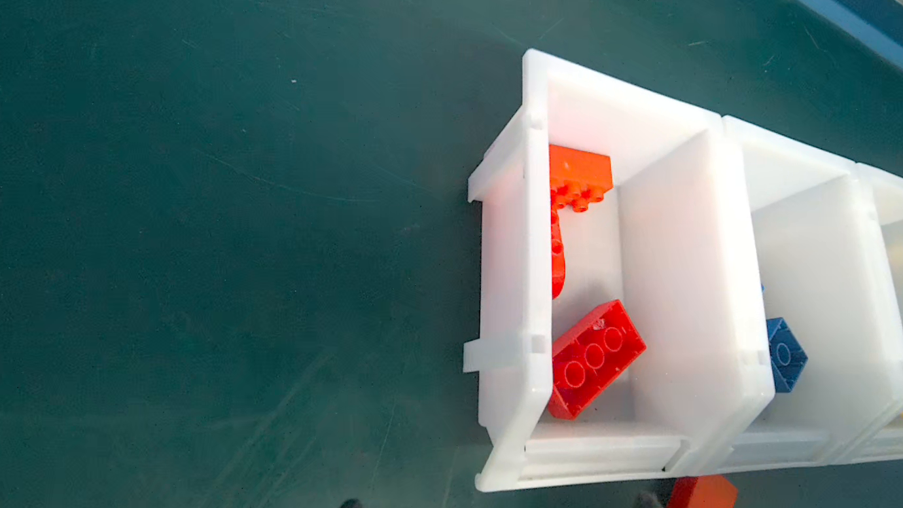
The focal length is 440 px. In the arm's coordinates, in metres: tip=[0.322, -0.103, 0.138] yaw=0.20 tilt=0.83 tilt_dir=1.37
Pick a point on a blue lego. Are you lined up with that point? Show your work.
Blue lego: pixel (786, 357)
Where the gripper would land if lowered straight down: (386, 443)
Offset right in the image: about 0.234 m
Offset up in the image: about 0.039 m
Image right, in the arm's axes = (cos(yaw), sin(yaw)) = (cos(0.20), sin(0.20)) = (0.980, 0.199)
Image up, in the arm's axes = (-sin(yaw), cos(yaw)) = (-0.199, 0.980)
Move = offset right * image right + offset up * image up = 0.234 * (0.980, 0.199) + 0.039 * (-0.199, 0.980) = (0.222, 0.085) m
New position = tip + move = (0.322, -0.103) + (0.222, 0.085) = (0.544, -0.018) m
Length of the move = sqrt(0.222^2 + 0.085^2) = 0.238 m
Lined up (within 0.02 m)? 0.238 >= 0.02, so no
